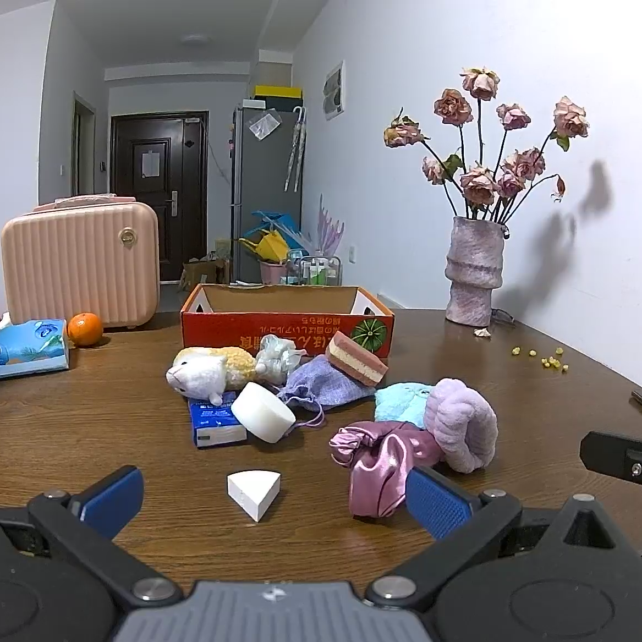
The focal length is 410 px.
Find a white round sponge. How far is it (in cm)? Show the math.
Location: (263, 411)
Endpoints: (239, 395), (287, 433)
Span in pixels = sqrt((287 - 239)^2 + (433 - 395)^2) = 61 px
True span: about 5.9 cm
Depth = focal length * true span / span in pixels = 410 * 5.9 / 61 = 39.7 cm
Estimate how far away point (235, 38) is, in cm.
305.8
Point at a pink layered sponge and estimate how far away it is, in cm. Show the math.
Location: (356, 356)
Endpoints: (328, 343), (381, 379)
Span in pixels = sqrt((381 - 328)^2 + (379 - 343)^2) = 64 px
True span: about 7.7 cm
Depth = focal length * true span / span in pixels = 410 * 7.7 / 64 = 49.3 cm
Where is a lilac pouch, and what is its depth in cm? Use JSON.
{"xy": [325, 385], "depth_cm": 48.4}
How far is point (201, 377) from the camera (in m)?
0.415
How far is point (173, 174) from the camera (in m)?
4.446
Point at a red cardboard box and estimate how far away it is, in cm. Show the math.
Location: (286, 325)
Endpoints: (180, 314), (394, 325)
Span in pixels = sqrt((394 - 180)^2 + (325 - 314)^2) = 214 px
True span: about 32.9 cm
Depth = focal length * true span / span in pixels = 410 * 32.9 / 214 = 63.0 cm
